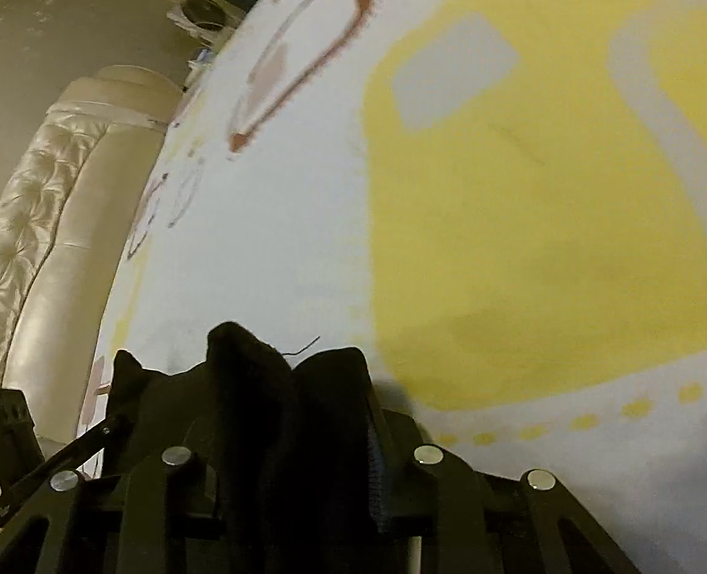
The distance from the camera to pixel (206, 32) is 1955 millimetres.
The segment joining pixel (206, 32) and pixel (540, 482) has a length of 2746 millimetres.
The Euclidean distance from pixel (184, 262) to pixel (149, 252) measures 316 millimetres.
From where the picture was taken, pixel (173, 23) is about 2001 millimetres away.
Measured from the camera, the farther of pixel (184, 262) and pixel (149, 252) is pixel (149, 252).
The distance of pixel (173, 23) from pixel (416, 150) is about 2902 millimetres.
